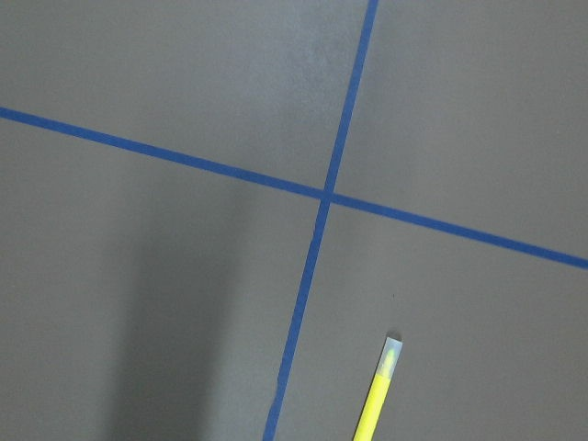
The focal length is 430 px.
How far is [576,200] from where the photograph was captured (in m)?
0.443

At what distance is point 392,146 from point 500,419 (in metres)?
0.288

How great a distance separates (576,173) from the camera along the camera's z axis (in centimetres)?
44.7

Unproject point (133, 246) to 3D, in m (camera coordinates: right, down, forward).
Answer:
(-0.153, 0.026, 0.407)

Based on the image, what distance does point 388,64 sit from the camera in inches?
17.54

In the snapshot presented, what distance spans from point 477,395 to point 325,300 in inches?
6.86

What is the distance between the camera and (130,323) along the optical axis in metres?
0.399

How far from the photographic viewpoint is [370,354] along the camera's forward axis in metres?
0.410

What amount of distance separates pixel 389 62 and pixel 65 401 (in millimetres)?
456

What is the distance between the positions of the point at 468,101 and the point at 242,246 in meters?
0.280

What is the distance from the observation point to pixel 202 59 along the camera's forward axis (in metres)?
0.433

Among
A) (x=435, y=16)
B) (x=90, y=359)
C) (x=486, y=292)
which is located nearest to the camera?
(x=90, y=359)

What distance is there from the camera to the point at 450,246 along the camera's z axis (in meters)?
0.428

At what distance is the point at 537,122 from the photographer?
449 mm

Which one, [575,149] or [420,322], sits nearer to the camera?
[420,322]

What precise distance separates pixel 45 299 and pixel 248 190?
8.47 inches

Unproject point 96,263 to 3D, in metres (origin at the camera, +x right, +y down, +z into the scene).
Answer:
(-0.186, 0.041, 0.403)

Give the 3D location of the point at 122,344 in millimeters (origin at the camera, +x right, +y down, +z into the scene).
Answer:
(-159, 116, 396)

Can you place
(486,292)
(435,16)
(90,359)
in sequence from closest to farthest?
(90,359), (486,292), (435,16)

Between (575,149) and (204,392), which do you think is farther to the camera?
(575,149)

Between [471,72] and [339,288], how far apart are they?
0.881 ft

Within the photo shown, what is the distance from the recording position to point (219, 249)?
0.412 meters
